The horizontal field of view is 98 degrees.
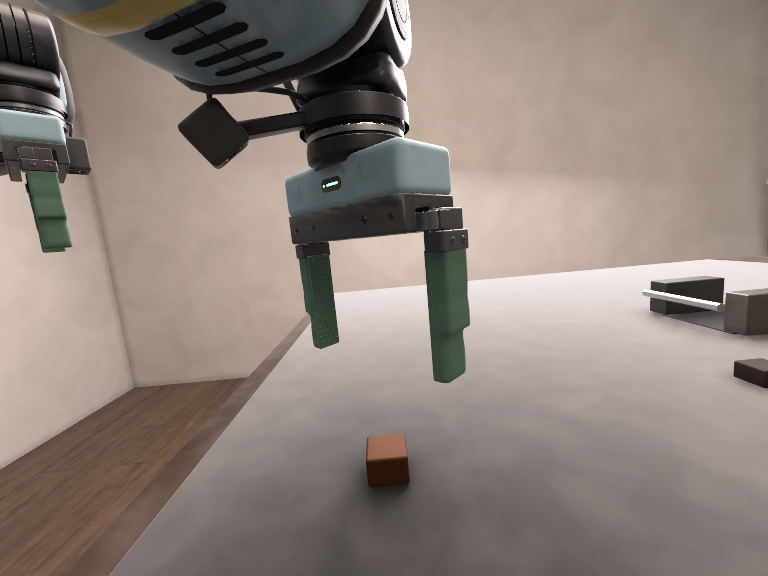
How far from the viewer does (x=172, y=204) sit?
2433 mm

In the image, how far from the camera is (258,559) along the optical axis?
0.622 ft

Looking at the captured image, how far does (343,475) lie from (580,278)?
1.017 metres

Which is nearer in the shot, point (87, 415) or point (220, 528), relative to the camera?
point (220, 528)

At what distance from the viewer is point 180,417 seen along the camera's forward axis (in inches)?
81.62

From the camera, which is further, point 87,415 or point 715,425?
point 87,415

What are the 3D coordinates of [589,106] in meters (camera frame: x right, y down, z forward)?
(1.477, -1.304, 2.398)

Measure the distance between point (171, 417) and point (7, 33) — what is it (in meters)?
2.262

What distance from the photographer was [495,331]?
1.878 ft

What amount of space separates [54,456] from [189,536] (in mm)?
2367

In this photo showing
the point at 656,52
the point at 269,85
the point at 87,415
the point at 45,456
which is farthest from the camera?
the point at 656,52

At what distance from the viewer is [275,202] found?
8.028 ft

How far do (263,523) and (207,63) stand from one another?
251mm

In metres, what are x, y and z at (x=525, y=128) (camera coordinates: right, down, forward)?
(1.022, -1.152, 2.410)

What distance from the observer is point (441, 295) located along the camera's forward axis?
176 millimetres

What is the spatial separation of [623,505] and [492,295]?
0.705m

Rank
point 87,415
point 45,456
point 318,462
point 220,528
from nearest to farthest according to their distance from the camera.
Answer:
point 220,528 < point 318,462 < point 45,456 < point 87,415

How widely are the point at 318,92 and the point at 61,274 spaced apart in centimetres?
277.4

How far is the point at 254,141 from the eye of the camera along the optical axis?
2383mm

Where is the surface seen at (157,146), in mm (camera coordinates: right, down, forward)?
(-1612, -1007, 2374)

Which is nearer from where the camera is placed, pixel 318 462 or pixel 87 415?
pixel 318 462

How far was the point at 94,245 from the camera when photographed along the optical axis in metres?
2.379

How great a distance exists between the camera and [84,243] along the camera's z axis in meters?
2.300
